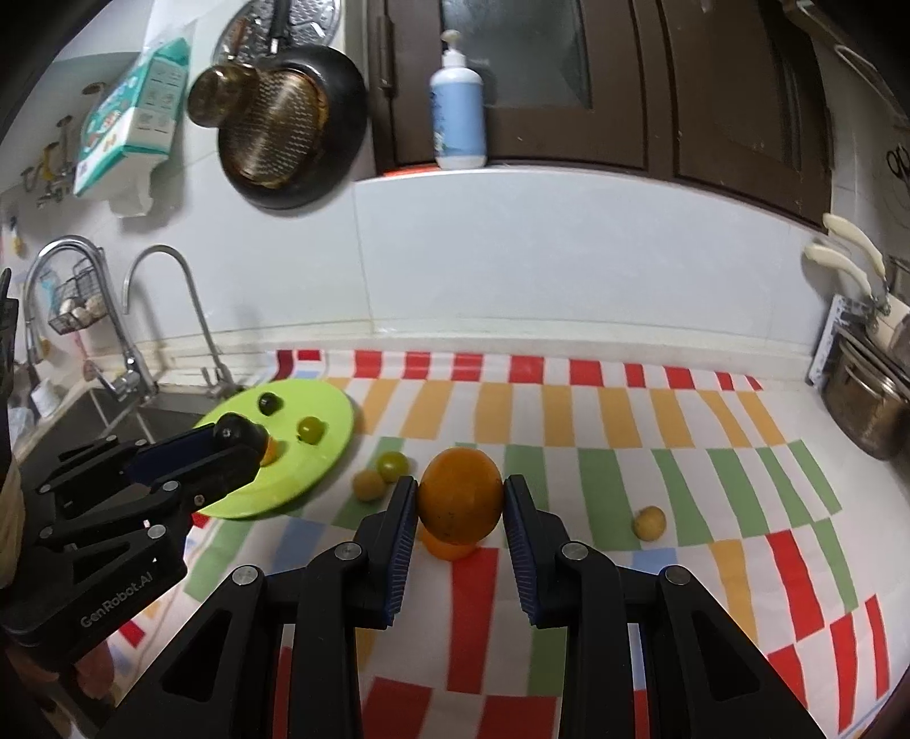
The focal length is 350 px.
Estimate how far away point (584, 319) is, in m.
0.42
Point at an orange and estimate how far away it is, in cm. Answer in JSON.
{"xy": [459, 493], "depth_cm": 10.5}
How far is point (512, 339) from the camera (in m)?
0.43
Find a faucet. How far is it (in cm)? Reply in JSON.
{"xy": [222, 388], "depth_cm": 41.7}
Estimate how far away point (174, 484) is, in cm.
9.6
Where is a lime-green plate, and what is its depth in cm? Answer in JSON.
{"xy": [301, 463], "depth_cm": 31.1}
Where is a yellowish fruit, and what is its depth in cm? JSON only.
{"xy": [649, 524], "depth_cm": 21.9}
